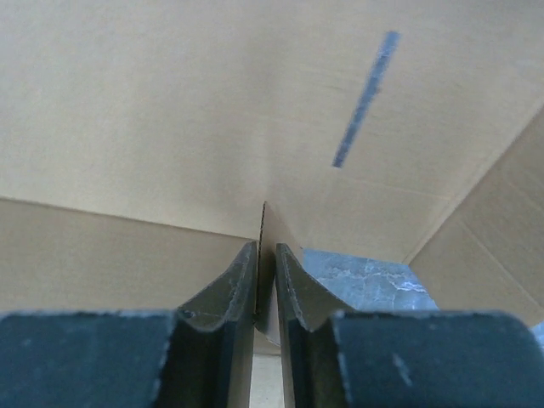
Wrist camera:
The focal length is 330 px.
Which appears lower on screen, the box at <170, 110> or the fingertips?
The fingertips are lower in the photo.
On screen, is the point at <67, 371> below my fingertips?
Yes.
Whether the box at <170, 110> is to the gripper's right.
no
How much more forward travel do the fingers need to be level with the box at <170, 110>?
Around 1.6 inches forward.
